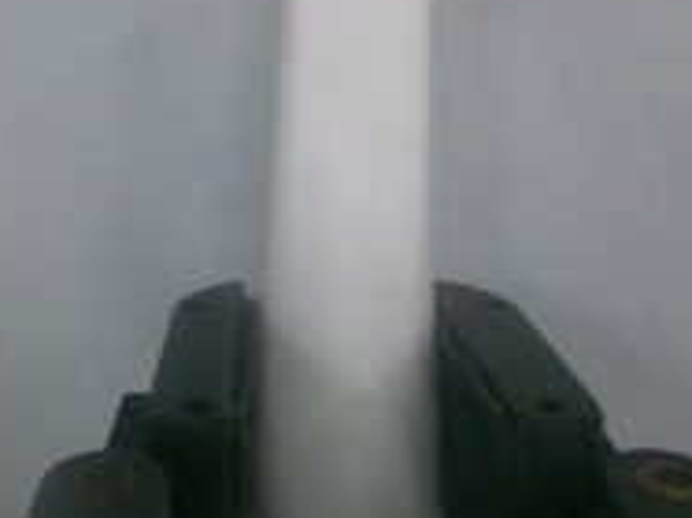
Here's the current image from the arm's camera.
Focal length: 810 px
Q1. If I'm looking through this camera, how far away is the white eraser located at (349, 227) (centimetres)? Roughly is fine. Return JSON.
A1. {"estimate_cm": 8}

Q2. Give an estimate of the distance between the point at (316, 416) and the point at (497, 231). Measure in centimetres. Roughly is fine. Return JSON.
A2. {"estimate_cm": 5}

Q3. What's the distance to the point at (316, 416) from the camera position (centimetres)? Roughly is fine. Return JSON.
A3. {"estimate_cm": 8}

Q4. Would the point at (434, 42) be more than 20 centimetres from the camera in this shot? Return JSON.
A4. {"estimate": false}

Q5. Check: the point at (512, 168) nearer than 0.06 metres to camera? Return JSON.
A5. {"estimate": false}

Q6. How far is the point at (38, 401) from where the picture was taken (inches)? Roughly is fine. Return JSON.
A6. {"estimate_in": 4}

